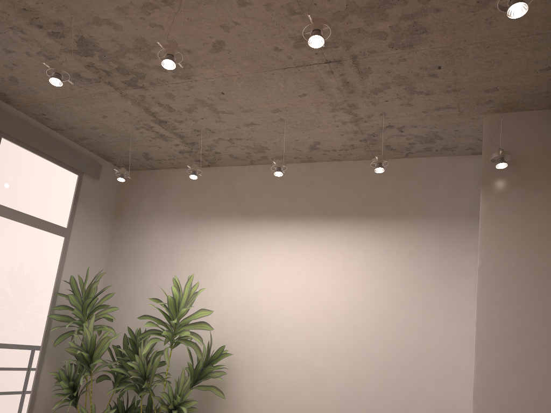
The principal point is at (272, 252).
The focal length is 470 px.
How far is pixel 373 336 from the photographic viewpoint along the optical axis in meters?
4.12

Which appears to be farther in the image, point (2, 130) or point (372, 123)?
point (2, 130)

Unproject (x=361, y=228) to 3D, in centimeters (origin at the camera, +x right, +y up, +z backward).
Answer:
(83, 22, -439)

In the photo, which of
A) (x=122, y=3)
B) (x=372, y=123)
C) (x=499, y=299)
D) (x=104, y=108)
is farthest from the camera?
(x=104, y=108)

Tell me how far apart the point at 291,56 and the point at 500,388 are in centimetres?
252

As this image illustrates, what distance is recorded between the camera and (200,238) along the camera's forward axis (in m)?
5.07

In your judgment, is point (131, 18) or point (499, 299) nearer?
point (131, 18)

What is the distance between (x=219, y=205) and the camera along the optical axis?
16.7 feet

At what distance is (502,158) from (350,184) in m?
1.56

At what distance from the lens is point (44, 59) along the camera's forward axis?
3.50 metres

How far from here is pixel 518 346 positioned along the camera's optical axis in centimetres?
305

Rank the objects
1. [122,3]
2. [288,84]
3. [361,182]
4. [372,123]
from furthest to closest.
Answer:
1. [361,182]
2. [372,123]
3. [288,84]
4. [122,3]

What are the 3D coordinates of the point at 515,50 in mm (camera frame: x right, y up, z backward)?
(1414, 1176, -2759)

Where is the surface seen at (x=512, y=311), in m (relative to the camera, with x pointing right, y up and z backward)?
(1.57, -0.38, -3.11)

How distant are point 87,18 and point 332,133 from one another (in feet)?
6.73

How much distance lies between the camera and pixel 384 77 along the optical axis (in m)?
3.19

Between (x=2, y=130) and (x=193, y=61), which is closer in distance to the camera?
(x=193, y=61)

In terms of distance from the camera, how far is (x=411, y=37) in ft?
9.08

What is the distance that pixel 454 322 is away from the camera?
12.8 ft

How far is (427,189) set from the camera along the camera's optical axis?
4.24 meters

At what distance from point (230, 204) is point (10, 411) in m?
2.89

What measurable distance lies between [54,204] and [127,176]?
0.86 meters

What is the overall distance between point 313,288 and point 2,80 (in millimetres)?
3173
